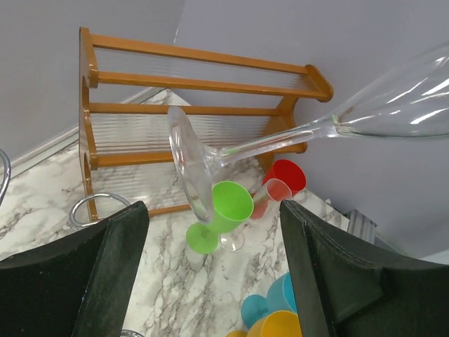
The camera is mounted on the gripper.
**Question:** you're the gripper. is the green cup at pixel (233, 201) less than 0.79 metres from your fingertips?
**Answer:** yes

